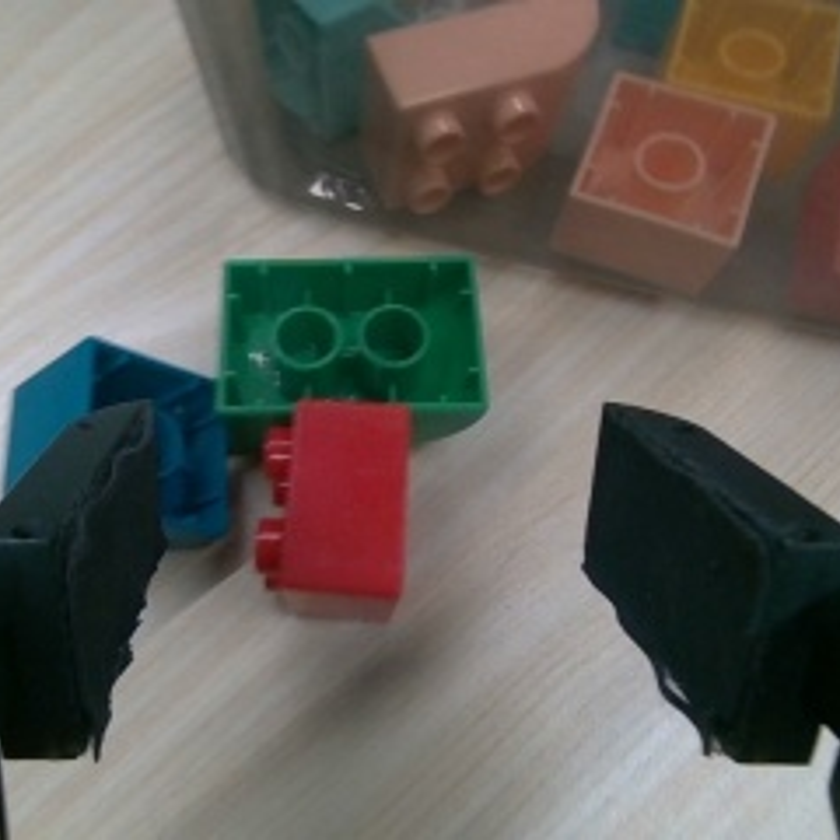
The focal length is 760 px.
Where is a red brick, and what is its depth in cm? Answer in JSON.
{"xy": [334, 509], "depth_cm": 12.1}
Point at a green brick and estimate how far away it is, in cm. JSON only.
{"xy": [351, 330], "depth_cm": 14.9}
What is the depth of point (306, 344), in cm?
14.7
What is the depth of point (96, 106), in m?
0.196
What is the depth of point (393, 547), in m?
0.118
